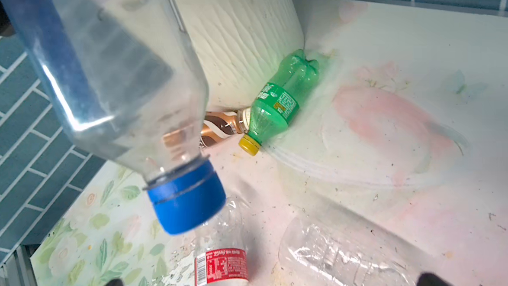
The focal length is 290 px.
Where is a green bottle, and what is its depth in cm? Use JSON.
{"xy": [276, 105], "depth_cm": 40.9}
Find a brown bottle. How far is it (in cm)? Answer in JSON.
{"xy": [224, 125], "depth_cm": 46.3}
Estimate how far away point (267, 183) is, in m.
0.418
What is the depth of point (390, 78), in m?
0.415
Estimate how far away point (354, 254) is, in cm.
32.4
